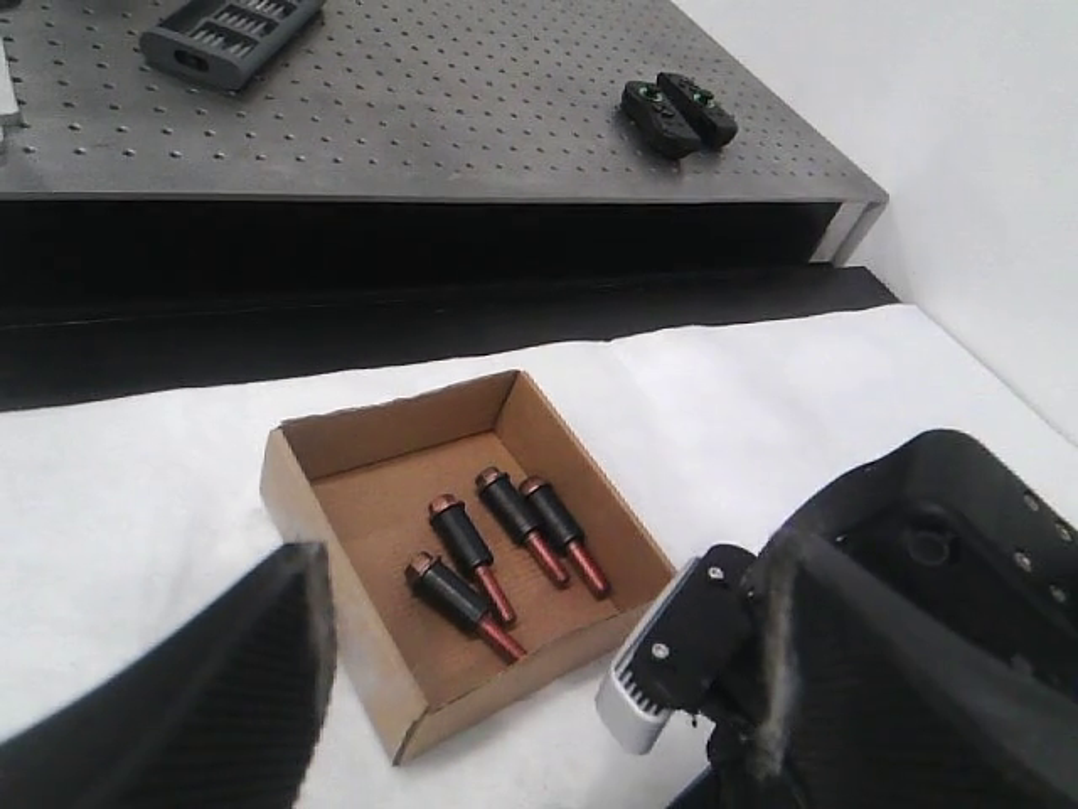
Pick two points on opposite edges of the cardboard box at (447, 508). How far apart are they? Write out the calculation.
Physical size ≈ 16.0 cm
Edge pixels: (391, 403), (543, 685)
Apparent size = sqrt((543 - 391)^2 + (685 - 403)^2) = 320 px
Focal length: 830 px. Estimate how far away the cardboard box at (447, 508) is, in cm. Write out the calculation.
Depth = focal length * physical size / apparent size = 830 * 16.0 / 320 = 41.5 cm
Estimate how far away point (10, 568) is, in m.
0.357
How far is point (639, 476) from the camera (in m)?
0.522
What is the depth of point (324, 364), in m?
0.504
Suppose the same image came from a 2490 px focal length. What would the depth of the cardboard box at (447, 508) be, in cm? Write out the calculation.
Depth = focal length * physical size / apparent size = 2490 * 16.0 / 320 = 124.5 cm
